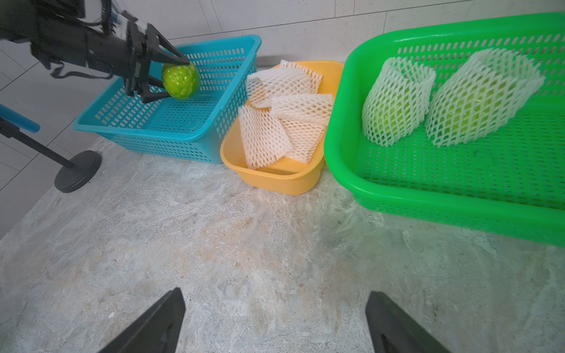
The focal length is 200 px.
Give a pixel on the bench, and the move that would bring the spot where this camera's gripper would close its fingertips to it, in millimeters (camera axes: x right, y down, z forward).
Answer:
(244, 244), offset (-44, 29, 201)

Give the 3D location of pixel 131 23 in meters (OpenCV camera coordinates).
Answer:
(-0.237, -0.255, 0.330)

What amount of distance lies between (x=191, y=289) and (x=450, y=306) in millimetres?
313

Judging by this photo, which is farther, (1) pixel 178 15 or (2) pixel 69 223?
(1) pixel 178 15

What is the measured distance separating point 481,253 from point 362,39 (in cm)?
41.8

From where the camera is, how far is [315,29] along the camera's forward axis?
441mm

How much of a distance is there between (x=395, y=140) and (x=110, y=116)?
584 millimetres

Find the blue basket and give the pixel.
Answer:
(171, 143)

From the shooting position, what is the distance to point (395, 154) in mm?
296

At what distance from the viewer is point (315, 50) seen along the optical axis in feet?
1.560

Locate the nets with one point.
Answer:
[287, 116]

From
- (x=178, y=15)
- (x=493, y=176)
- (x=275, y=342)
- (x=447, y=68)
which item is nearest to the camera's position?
(x=275, y=342)

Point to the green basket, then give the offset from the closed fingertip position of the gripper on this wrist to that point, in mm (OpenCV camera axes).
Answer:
(428, 196), offset (131, -44, 73)

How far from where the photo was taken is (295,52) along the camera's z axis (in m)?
0.498

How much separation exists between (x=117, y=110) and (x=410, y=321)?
1.994 ft

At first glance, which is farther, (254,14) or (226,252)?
(254,14)

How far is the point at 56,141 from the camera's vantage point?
54.2 centimetres

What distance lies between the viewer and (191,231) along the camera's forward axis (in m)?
0.331

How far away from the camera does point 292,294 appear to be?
24.8 cm

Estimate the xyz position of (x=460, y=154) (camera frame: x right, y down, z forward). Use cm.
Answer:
(25.7, -4.2, 27.1)

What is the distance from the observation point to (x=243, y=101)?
364 mm
